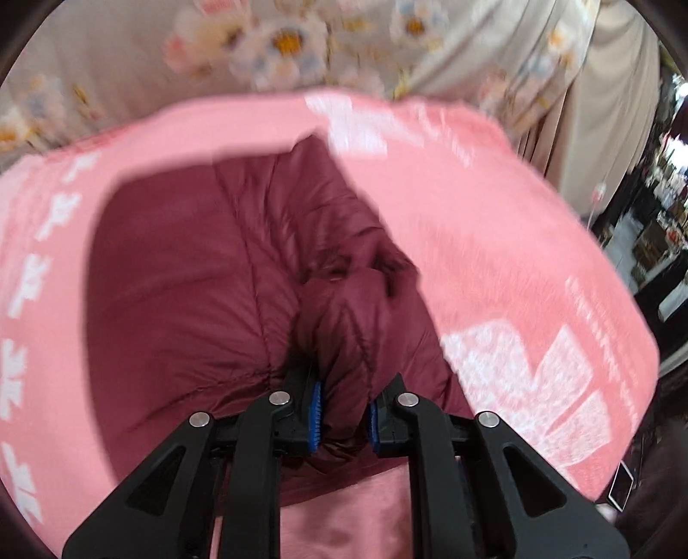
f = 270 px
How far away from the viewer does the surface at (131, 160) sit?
31.6 cm
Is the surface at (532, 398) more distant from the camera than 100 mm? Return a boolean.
true
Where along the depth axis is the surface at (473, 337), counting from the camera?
21.8 cm
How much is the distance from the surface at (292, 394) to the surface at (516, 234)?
39.4 cm
